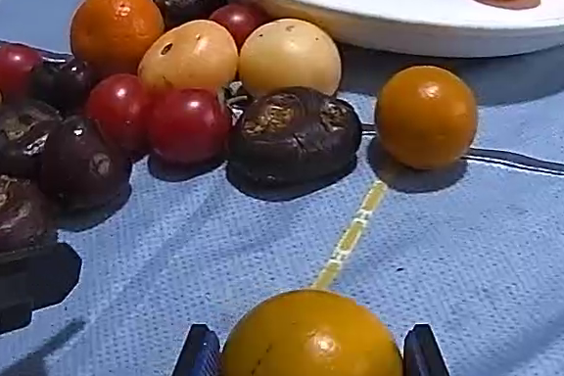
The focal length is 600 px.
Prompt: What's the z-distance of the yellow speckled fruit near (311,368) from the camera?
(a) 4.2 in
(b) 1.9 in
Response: a

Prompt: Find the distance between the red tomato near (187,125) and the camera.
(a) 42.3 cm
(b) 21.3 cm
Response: b

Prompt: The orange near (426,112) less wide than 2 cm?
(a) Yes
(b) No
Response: b

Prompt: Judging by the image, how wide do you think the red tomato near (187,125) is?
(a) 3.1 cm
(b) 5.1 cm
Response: a

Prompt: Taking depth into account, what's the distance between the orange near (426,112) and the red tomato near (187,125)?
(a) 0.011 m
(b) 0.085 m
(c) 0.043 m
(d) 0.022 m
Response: b

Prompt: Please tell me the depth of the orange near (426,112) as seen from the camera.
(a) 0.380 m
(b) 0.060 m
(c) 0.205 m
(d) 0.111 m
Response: c

